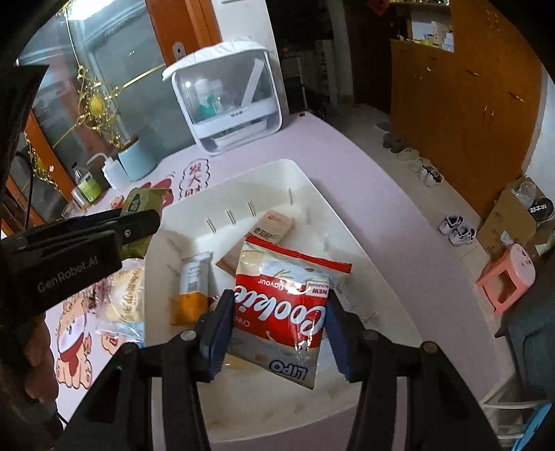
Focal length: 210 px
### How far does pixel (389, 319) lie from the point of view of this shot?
166 millimeters

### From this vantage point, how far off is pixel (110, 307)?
263 millimeters

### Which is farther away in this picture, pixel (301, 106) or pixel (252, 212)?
Pixel (301, 106)

